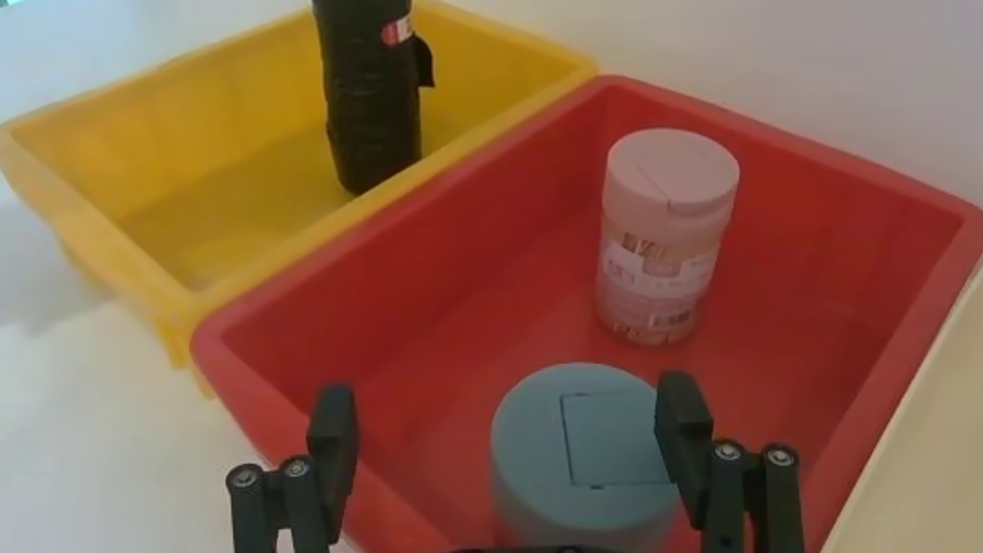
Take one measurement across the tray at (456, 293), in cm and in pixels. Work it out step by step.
Actual span ≈ 23.5 cm
Edge pixels: (200, 328), (945, 312)
Apparent span = √((945 − 200)² + (328 − 312)²) = 745 px
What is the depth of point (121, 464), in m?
0.269
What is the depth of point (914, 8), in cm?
30.5
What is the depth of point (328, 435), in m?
0.157
